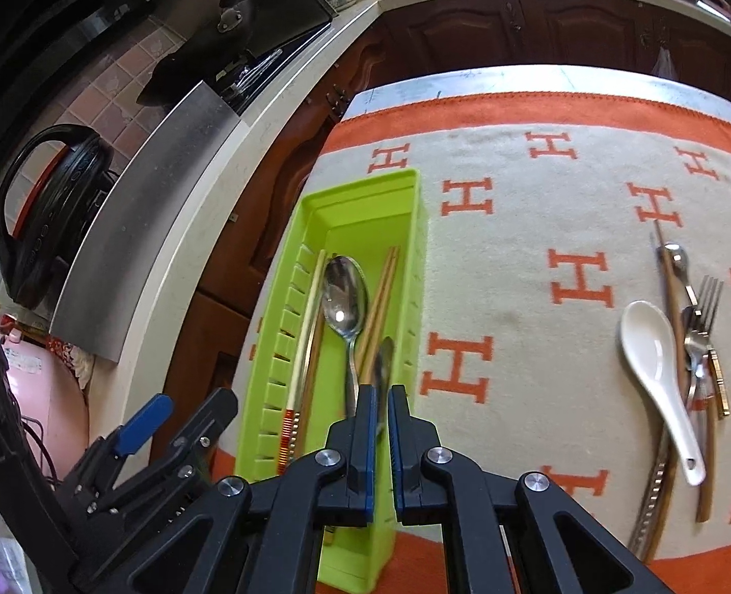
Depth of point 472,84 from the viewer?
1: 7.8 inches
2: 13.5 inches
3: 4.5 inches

2

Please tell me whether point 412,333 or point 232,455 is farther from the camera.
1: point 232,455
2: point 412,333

1

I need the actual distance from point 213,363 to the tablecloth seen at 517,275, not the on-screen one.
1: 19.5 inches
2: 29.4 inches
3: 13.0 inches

3

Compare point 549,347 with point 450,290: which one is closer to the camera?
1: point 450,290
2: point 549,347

2

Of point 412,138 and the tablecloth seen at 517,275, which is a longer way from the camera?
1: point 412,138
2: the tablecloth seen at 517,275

1

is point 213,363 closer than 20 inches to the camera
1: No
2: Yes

2

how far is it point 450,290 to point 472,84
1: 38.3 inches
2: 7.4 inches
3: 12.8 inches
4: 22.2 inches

3

